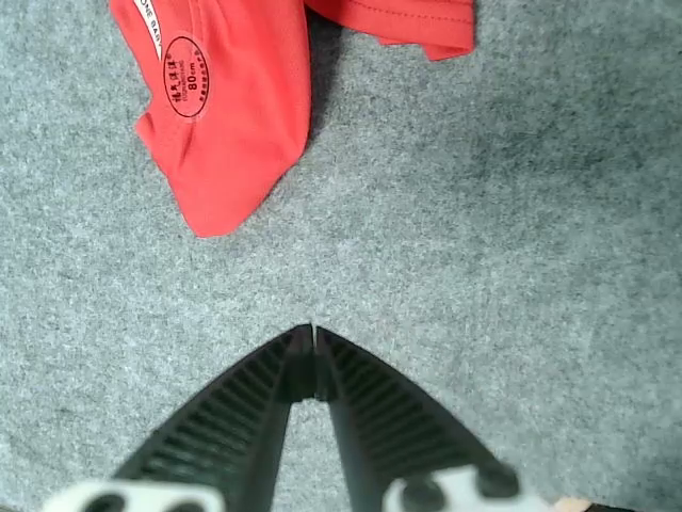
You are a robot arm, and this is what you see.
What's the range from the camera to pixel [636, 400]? Around 20.9 centimeters
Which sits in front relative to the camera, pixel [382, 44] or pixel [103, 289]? Pixel [382, 44]
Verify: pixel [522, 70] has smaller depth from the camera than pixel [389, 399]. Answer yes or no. No
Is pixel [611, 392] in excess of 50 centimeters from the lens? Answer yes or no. No
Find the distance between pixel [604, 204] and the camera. Around 20.0 centimeters
